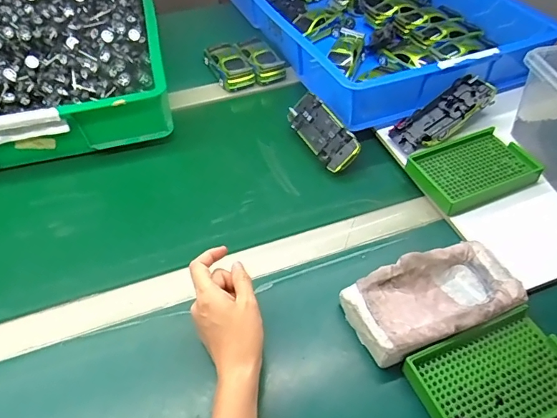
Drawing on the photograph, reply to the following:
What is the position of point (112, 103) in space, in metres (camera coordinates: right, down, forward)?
(-0.214, -0.136, 0.580)

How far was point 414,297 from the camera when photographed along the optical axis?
0.449 metres

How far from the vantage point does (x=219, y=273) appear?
441 mm

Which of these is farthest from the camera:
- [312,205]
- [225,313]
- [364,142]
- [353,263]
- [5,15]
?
[5,15]

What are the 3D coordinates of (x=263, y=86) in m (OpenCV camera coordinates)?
(-0.024, -0.201, 0.733)

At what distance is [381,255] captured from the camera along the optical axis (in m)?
0.507

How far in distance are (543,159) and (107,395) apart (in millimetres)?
679

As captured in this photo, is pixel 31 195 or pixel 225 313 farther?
pixel 31 195

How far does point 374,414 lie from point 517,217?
304 millimetres

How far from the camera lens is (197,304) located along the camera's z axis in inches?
15.93

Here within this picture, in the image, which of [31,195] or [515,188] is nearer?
[515,188]

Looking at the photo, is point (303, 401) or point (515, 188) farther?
point (515, 188)

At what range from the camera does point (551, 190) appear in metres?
0.544

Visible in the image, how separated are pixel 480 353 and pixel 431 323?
0.053m

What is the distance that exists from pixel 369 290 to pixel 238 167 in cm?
27.3

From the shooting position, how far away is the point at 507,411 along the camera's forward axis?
37.8 centimetres

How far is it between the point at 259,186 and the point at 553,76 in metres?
0.365

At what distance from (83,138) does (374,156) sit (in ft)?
1.314

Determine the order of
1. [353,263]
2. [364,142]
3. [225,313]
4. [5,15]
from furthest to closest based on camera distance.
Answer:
[5,15], [364,142], [353,263], [225,313]

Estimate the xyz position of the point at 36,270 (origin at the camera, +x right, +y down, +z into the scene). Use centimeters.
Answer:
(-27.9, 7.0, 51.6)

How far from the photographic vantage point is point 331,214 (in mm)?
553

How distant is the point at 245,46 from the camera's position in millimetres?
769

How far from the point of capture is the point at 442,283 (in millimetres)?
459
